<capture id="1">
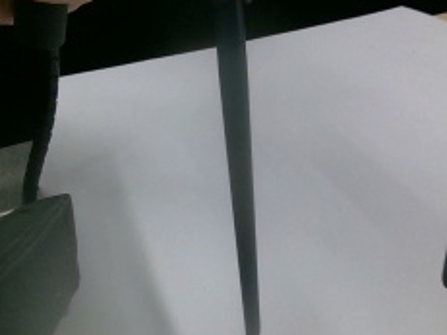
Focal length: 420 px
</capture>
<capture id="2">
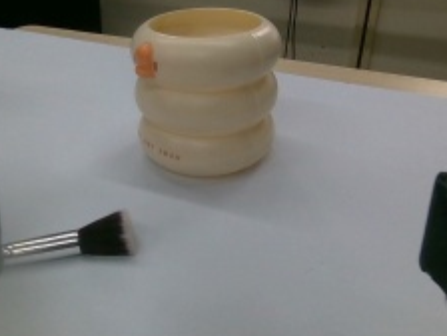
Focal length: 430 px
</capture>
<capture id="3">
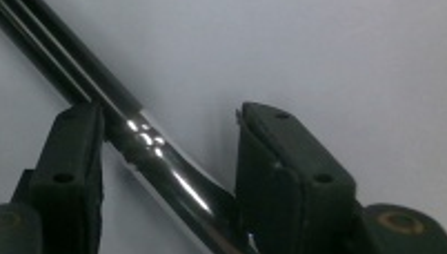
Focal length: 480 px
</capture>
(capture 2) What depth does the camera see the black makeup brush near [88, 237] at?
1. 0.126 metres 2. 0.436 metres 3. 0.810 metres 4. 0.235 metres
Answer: 4
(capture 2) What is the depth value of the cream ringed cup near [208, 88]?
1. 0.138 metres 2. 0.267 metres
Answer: 2
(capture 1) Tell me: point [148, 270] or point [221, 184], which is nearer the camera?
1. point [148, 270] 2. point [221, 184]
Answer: 1
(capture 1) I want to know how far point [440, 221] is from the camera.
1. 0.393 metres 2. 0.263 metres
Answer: 2
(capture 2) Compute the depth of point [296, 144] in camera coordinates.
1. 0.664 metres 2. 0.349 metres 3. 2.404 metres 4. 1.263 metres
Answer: 2
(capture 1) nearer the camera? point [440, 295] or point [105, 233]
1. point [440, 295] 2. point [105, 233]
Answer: 1
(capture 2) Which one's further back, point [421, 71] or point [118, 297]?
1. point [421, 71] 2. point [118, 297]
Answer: 1
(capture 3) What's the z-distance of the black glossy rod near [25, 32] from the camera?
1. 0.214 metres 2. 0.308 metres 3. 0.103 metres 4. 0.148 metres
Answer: 3
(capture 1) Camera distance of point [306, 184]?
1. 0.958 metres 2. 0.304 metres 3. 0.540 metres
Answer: 2
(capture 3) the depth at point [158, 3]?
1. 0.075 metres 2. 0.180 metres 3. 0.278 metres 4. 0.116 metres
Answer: 4
